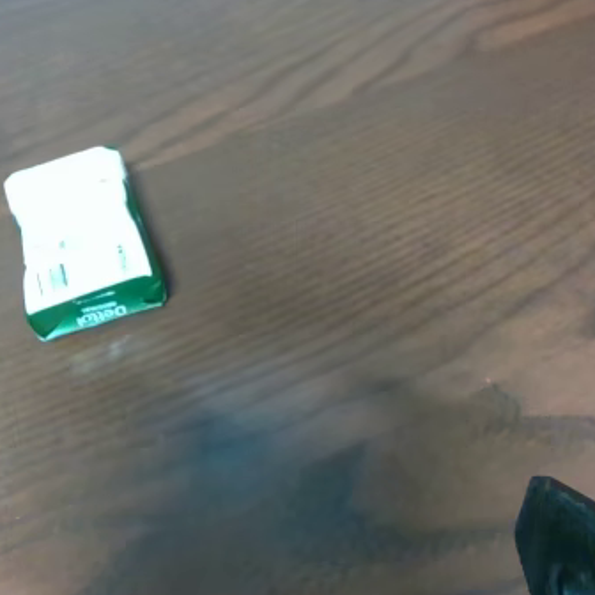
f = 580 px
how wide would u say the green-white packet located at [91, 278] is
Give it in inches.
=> roughly 2.0 in
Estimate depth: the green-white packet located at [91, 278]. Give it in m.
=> roughly 0.234 m
